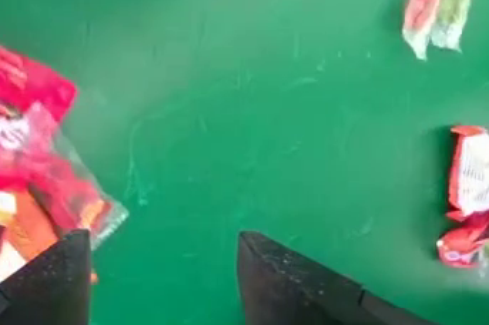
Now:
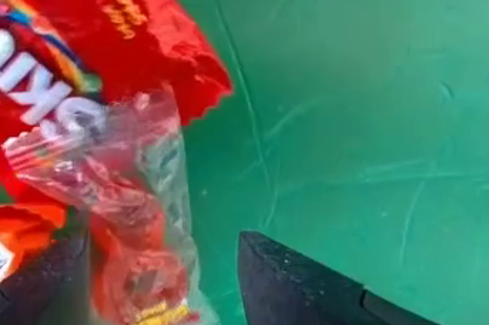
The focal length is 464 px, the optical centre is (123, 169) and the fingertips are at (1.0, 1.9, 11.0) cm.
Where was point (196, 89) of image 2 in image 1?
[61, 94]
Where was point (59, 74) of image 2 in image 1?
out of view
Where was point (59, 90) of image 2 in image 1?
[2, 120]
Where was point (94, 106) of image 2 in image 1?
[20, 122]
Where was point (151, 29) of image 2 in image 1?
[31, 79]
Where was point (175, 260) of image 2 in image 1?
[84, 181]
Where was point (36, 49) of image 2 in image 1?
out of view
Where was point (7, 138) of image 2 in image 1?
out of view
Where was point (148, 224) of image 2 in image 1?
[63, 169]
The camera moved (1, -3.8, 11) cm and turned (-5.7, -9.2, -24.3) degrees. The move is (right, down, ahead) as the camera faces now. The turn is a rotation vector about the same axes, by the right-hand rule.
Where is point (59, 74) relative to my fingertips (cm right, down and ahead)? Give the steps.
Same point in image 1: out of view, so can't triangulate
Depth by eye ≈ 9.7 cm
Right of the camera = (x − centre x) × depth ÷ focal length = (59 − 123) × 9.7 ÷ 464 = -1.3 cm
Down from the camera = (y − centre y) × depth ÷ focal length = (74 − 169) × 9.7 ÷ 464 = -2.0 cm
From the fingertips = (right, down, depth) − fingertips = (-1.3, -2.0, 9.7) − (1.0, 1.9, 11.0) = (-2.3, -3.9, -1.3) cm
Between the fingers? no
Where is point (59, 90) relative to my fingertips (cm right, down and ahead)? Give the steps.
Same point in image 1: (2, 120)
Lens distortion: small
Without the rotation = (2, 120) rotated by (5.7, 9.2, 24.3) degrees = (115, 46)
Shift in x = 115 − 59 = 56 px
Pixels from centre = 115 − 123 = -8 px
Depth = (focal length × move right − pixels from centre × move ahead) ÷ shift = (464 × 1 − (-8) × 11) ÷ 56 = (464 − (-88)) ÷ 56 = 552 ÷ 56 = 9.9 cm
Right of the camera = (x − centre x) × depth ÷ focal length = (59 − 123) × 9.9 ÷ 464 = -1.4 cm
Down from the camera = (y − centre y) × depth ÷ focal length = (90 − 169) × 9.9 ÷ 464 = -1.7 cm
From the fingertips = (right, down, depth) − fingertips = (-1.4, -1.7, 9.9) − (1.0, 1.9, 11.0) = (-2.4, -3.6, -1.1) cm
Between the fingers? no
